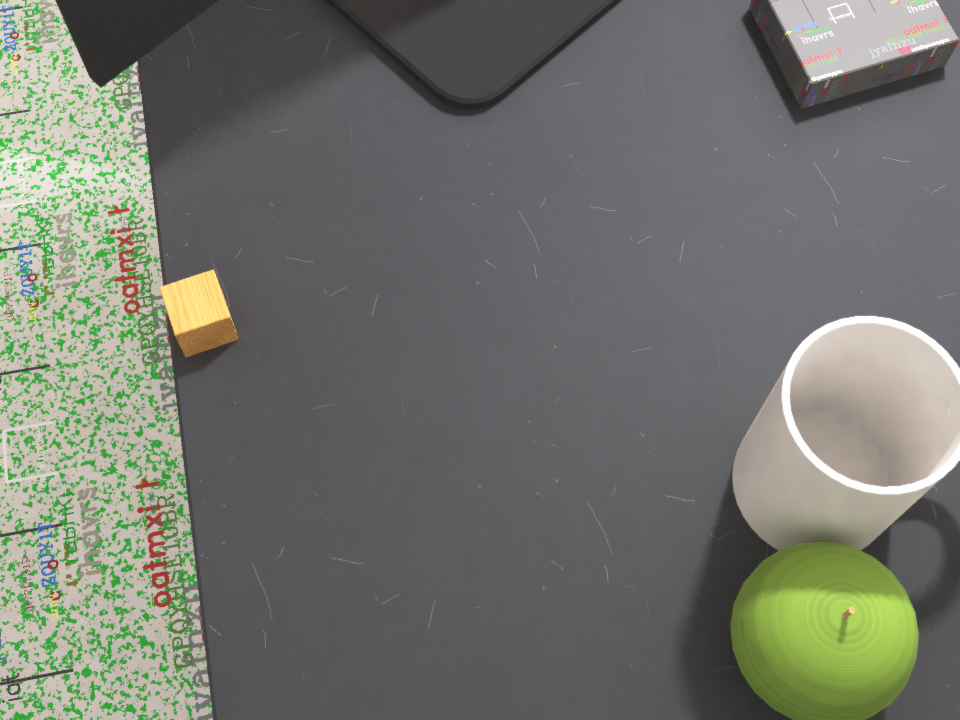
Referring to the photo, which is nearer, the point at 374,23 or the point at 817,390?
the point at 817,390

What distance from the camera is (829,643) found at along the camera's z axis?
1.791 ft

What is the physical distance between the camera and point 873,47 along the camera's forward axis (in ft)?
2.356

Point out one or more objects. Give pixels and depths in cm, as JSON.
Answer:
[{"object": "block", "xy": [198, 313], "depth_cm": 64.9}]

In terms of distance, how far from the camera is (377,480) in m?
0.646

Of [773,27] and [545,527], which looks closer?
[545,527]

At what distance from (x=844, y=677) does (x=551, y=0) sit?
0.405 metres

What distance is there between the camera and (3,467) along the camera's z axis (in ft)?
4.562

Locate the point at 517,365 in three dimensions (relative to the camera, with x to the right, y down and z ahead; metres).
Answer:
(0.019, 0.003, 0.671)

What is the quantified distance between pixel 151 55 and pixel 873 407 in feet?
1.422

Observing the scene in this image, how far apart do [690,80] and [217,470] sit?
336 mm

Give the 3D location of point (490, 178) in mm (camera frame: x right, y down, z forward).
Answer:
(6, -98, 713)

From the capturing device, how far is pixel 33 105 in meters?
1.564

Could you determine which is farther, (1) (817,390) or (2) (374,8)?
(2) (374,8)

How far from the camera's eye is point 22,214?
59.34 inches

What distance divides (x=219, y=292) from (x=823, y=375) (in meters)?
0.294

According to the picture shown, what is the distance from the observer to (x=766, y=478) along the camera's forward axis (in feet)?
1.935

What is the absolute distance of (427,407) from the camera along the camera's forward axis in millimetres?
661
